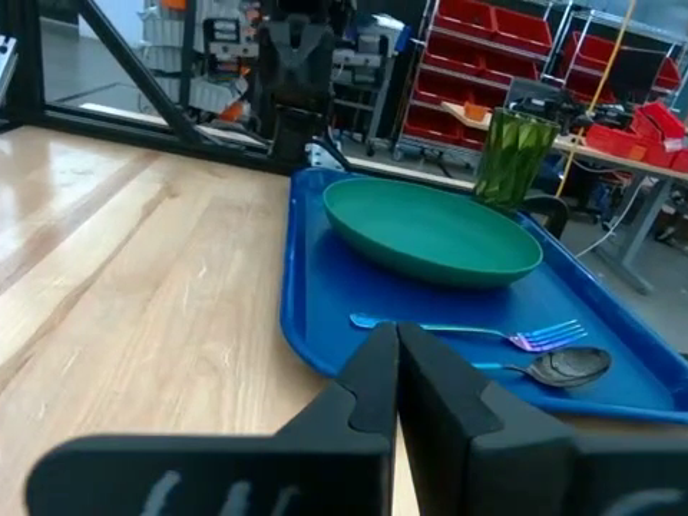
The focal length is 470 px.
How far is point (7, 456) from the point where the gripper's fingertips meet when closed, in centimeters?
21.5

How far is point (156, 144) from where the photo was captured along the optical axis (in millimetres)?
633

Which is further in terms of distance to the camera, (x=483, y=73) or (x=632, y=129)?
(x=483, y=73)

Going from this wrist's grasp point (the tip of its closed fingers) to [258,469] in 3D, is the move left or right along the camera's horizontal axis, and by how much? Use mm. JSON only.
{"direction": "left", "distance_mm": 18}

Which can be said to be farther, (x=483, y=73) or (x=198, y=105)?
(x=483, y=73)

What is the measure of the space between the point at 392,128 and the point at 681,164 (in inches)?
79.98

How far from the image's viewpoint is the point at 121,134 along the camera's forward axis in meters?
0.627

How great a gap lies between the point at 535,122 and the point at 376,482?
62.3 cm

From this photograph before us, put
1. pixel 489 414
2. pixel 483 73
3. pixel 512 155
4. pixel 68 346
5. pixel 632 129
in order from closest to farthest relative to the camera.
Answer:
pixel 489 414, pixel 68 346, pixel 512 155, pixel 632 129, pixel 483 73

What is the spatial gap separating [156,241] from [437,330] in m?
0.264

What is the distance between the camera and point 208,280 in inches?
15.22

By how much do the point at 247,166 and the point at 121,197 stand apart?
8.07 inches

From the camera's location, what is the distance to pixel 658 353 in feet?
1.320

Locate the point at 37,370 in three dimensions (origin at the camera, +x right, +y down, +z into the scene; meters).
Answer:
(-0.175, 0.064, 0.264)

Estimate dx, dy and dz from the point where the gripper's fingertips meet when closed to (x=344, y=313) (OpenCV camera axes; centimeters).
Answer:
(-1.1, 2.7, 27.6)

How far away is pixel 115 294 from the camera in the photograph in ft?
1.121

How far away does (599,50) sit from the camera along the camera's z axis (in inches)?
139.31

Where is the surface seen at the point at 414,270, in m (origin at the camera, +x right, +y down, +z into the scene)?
(0.065, 0.011, 0.423)

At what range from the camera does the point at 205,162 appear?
0.639 meters

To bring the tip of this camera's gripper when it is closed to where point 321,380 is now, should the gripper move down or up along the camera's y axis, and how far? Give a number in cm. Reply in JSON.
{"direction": "down", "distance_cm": 6.3}

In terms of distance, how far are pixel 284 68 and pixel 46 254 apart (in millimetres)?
255

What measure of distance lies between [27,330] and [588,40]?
13.900 feet

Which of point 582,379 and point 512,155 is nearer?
point 582,379

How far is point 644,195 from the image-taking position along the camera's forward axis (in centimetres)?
338.9

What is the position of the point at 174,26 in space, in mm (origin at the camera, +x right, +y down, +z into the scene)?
(-872, -1188, 2370)

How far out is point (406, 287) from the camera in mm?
448

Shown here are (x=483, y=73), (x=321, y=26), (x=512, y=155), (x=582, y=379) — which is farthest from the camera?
(x=483, y=73)
